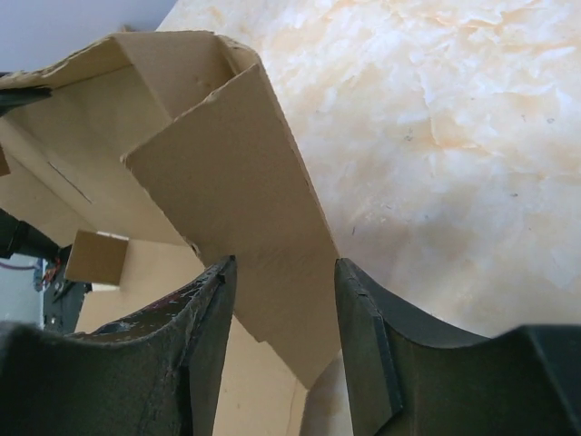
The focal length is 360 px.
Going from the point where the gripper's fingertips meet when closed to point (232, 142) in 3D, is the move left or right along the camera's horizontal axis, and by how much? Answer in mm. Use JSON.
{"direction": "left", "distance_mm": 18}

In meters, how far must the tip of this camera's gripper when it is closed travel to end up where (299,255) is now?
0.03

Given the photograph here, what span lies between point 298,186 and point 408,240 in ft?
0.41

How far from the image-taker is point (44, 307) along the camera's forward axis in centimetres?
56.0

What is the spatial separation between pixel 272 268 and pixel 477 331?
0.13 metres

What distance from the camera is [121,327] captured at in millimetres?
75

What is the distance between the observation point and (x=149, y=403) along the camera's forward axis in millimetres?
61

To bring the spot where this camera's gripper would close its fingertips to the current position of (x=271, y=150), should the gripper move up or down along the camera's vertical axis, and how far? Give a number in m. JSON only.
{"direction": "up", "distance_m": 0.048}

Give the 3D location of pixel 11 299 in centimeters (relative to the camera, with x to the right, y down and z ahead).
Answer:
(-52.9, 14.8, 66.6)

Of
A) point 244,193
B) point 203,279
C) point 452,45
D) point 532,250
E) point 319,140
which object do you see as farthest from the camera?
point 319,140

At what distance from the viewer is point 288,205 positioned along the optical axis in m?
0.16

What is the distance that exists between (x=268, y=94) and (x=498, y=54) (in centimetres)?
20.7

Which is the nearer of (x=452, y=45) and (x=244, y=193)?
(x=244, y=193)

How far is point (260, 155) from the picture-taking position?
0.14 meters

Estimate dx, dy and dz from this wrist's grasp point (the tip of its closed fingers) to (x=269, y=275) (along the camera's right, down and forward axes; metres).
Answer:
(-0.006, 0.006, 0.021)

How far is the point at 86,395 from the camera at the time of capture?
0.149ft

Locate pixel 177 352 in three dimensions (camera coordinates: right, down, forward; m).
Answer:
(-0.023, 0.027, 0.072)

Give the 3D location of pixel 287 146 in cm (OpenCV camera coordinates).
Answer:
(-0.1, -3.0, 14.5)

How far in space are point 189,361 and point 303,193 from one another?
94 millimetres

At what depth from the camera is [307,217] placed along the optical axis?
0.17 metres

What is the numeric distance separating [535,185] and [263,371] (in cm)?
22.8

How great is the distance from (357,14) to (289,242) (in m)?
0.28

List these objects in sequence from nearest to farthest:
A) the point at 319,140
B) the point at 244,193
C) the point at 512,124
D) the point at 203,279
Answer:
the point at 203,279 < the point at 244,193 < the point at 512,124 < the point at 319,140

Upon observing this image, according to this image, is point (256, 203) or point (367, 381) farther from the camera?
point (256, 203)

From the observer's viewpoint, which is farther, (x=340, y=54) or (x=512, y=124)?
(x=340, y=54)

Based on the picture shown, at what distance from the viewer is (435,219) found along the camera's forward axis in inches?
9.54

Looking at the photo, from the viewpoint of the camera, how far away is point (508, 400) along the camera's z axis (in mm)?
40
